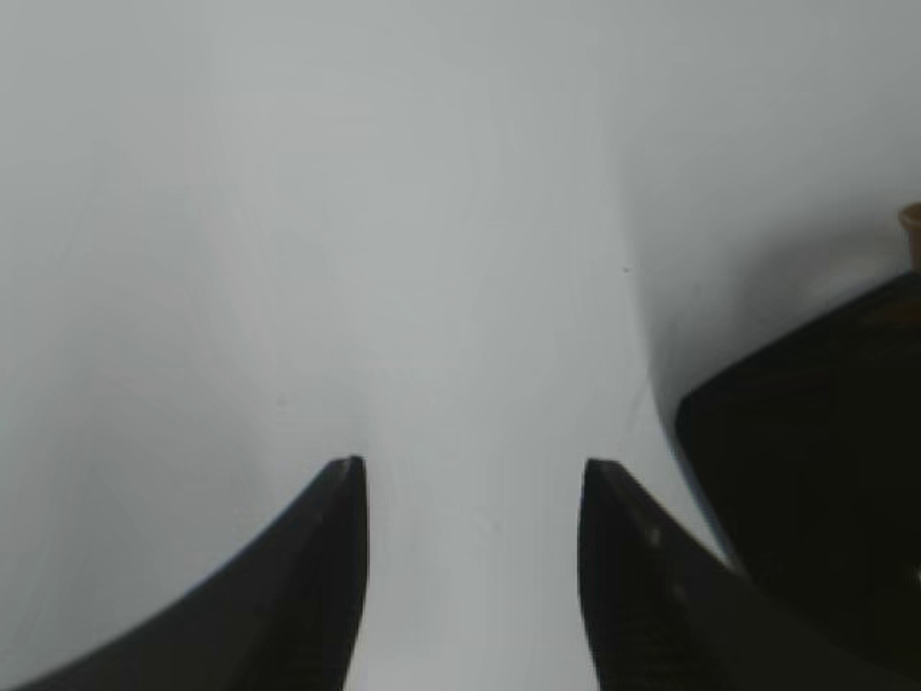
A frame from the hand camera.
If I wanted my jaws lined up with the bag @ (815, 462), how far would I slide sideways? Reply in plain English. Something like 11.7 cm right.
How much further along its pointing direction must the tool tip go to reach the level of the bag @ (815, 462)? Reply in plain English. That'd be 10.8 cm.
